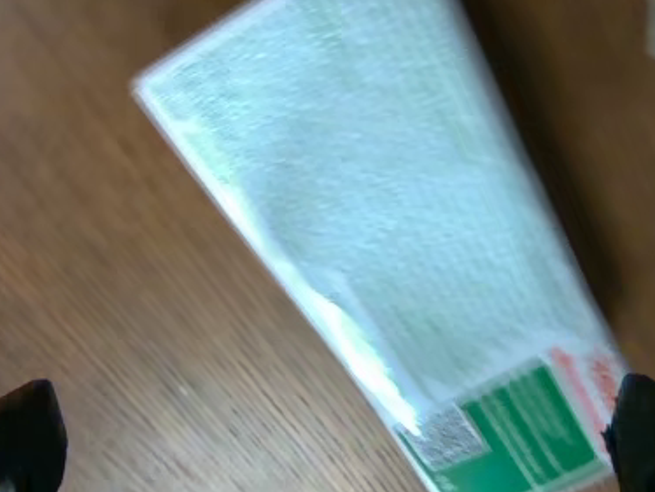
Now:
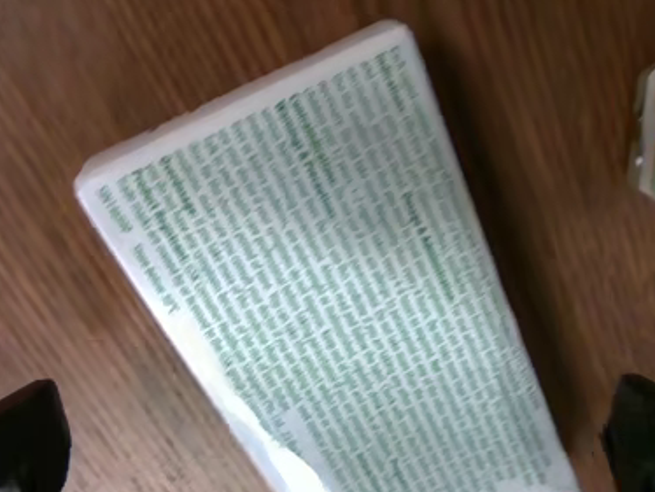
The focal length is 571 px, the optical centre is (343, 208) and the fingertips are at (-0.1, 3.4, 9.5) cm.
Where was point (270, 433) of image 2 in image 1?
[316, 289]
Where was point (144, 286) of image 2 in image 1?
[199, 167]
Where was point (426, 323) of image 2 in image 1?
[450, 186]
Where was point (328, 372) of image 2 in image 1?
[362, 234]
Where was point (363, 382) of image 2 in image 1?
[393, 242]
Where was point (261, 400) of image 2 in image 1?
[305, 260]
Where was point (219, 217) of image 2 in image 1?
[261, 102]
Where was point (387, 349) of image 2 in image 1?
[415, 212]
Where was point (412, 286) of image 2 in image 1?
[436, 153]
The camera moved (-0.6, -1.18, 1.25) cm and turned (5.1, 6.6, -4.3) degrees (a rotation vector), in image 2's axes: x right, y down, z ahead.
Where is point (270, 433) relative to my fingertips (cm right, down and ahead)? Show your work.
Match in image 1: (316, 289)
Lens distortion: small
With the camera's turn undone = (316, 289) rotated by (-5.1, -6.6, 4.3) degrees = (240, 338)
Disparity in y = 338 − 433 = -95 px
Pixels from centre = 338 − 208 = 130 px
Depth = (focal length × move down − pixels from centre × move ahead) / disparity = (571 × (-1.18) − 130 × 1.25) / (-95) = (-673.78 − 162.5) / (-95) = -836.28 / (-95) = 8.8 cm
Right of the camera = (x − centre x) × depth / focal length = (270 − 343) × 8.8 / 571 = -1.1 cm
Down from the camera = (y − centre y) × depth / focal length = (433 − 208) × 8.8 / 571 = 3.5 cm
From the fingertips = (right, down, depth) − fingertips = (-1.1, 3.5, 8.8) − (-0.1, 3.4, 9.5) = (-1.0, 0.1, -0.7) cm
Between the fingers? yes
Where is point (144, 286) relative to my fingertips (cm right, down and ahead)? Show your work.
Match in image 1: (199, 167)
Lens distortion: small
With the camera's turn undone = (199, 167) rotated by (-5.1, -6.6, 4.3) degrees = (129, 204)
Disparity in y = 204 − 286 = -82 px
Pixels from centre = 204 − 208 = -4 px
Depth = (focal length × move down − pixels from centre × move ahead) / disparity = (571 × (-1.18) − (-4) × 1.25) / (-82) = (-673.78 − (-5)) / (-82) = -668.78 / (-82) = 8.2 cm
Right of the camera = (x − centre x) × depth / focal length = (144 − 343) × 8.2 / 571 = -2.9 cm
Down from the camera = (y − centre y) × depth / focal length = (286 − 208) × 8.2 / 571 = 1.1 cm
From the fingertips = (right, down, depth) − fingertips = (-2.9, 1.1, 8.2) − (-0.1, 3.4, 9.5) = (-2.8, -2.3, -1.3) cm
Between the fingers? no
